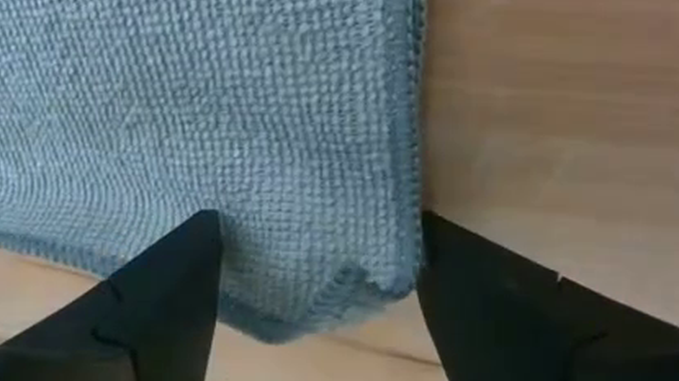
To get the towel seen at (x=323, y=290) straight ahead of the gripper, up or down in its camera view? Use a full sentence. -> From the wrist cam's viewpoint, getting the tool on the towel seen at (x=323, y=290) means going down.
